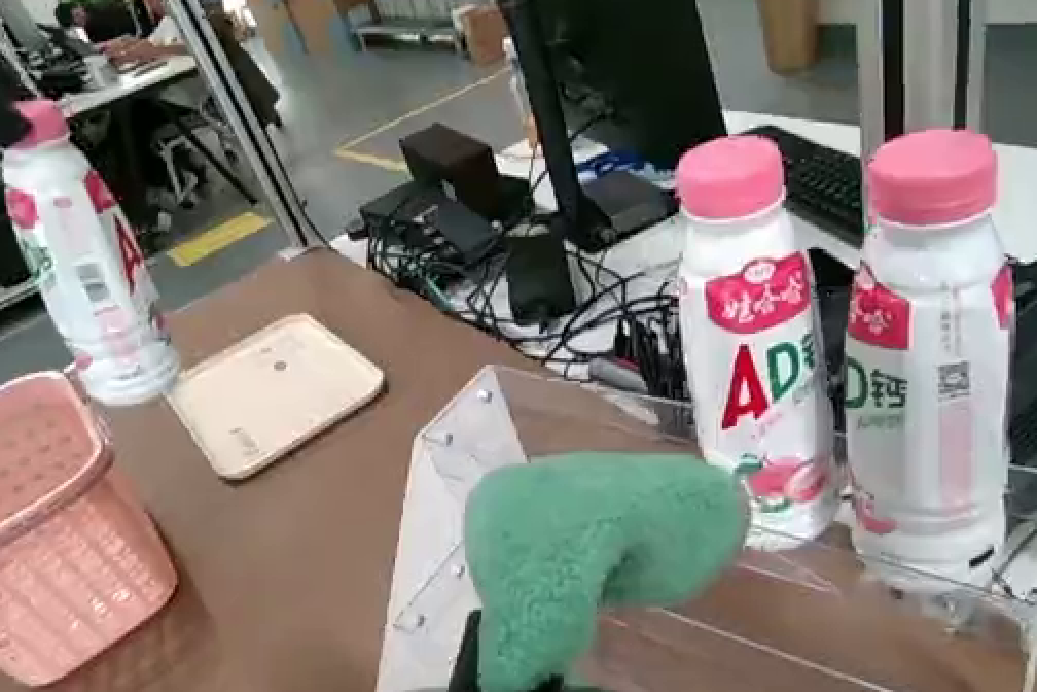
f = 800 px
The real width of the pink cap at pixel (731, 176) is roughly 3.9 cm.
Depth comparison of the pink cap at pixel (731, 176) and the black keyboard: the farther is the black keyboard.
